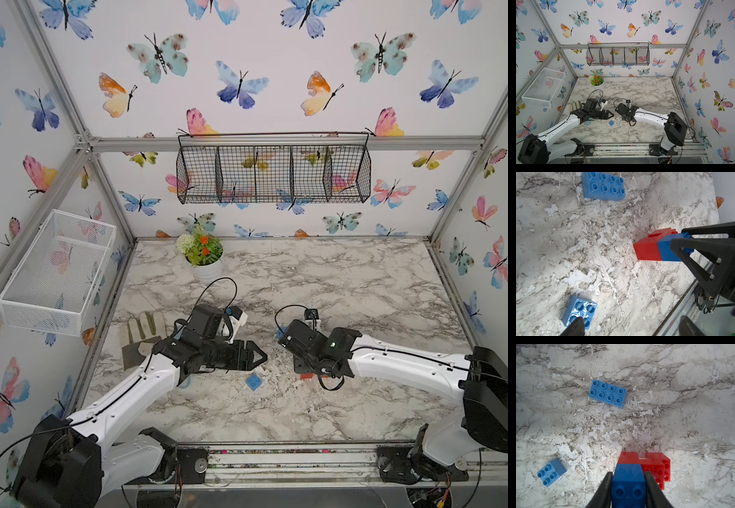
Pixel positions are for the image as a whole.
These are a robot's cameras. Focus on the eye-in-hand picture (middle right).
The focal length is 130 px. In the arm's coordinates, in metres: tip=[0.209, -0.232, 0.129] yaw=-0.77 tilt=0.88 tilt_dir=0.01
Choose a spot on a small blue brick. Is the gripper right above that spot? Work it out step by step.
Small blue brick: pixel (580, 310)
Where the gripper would land: (575, 292)
Offset right in the picture ~ 0.000 m
Offset up in the picture ~ -0.016 m
Picture right, in the arm's axes = (cos(yaw), sin(yaw)) = (cos(-0.77), sin(-0.77)) = (0.718, -0.696)
Picture up, in the arm's axes = (-sin(yaw), cos(yaw)) = (0.696, 0.718)
Move = offset right * picture right + offset up * picture up = 0.000 * (0.718, -0.696) + (-0.016) * (0.696, 0.718) = (-0.011, -0.011) m
Target = tip + move = (0.209, -0.232) + (-0.011, -0.011) = (0.198, -0.243) m
Length of the move = sqrt((-0.011)**2 + (-0.011)**2) = 0.016 m
Lined up (within 0.02 m)? 0.016 < 0.02, so yes
